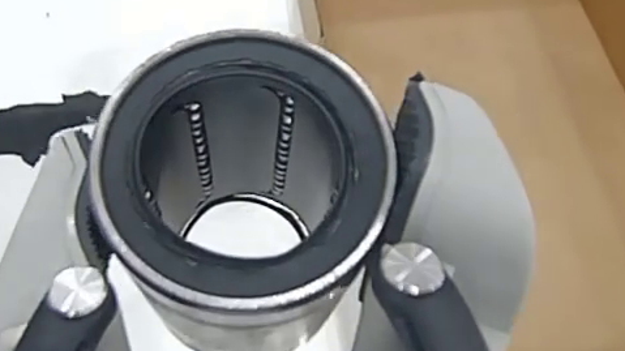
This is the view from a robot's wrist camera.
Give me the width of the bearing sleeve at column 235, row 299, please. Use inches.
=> approx. 2.1 inches
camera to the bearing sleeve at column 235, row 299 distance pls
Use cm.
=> approx. 9.7 centimetres
